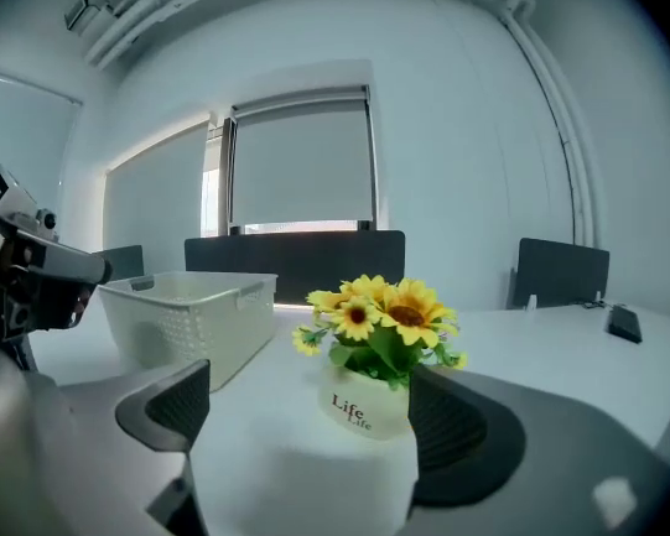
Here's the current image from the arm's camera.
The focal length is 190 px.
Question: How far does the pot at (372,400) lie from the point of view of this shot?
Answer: It's about 16.1 cm away.

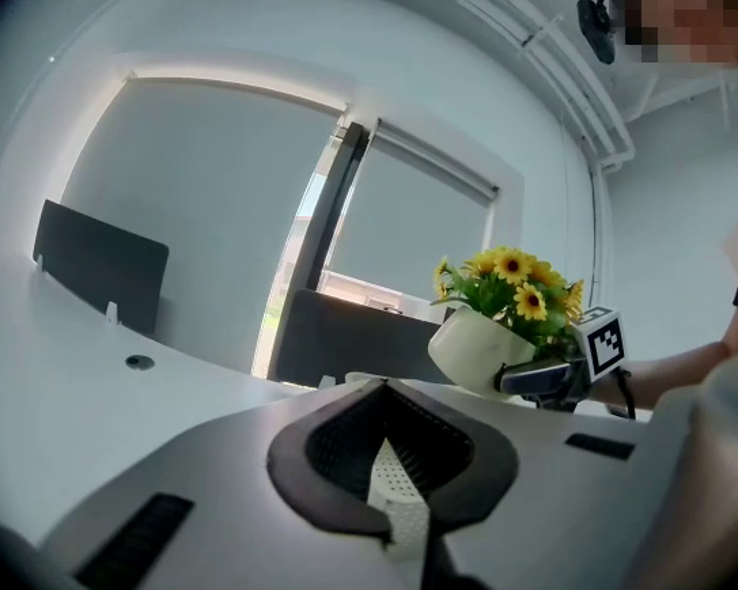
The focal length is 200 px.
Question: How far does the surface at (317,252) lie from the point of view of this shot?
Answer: It's about 74.4 cm away.

